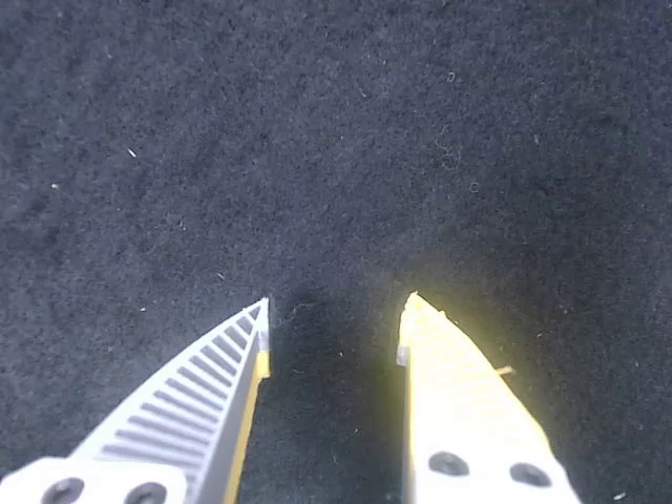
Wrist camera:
Seen from the camera, the surface at 360,163 lies at a depth of 135 mm.
Measured point to point, the surface at 144,267 and the surface at 143,349 are 22 mm apart.
The surface at 143,349 has a depth from the camera of 131 mm.
Looking through the camera, the surface at 433,443 is about 78 mm away.
The depth of the surface at 560,165 is 140 mm.
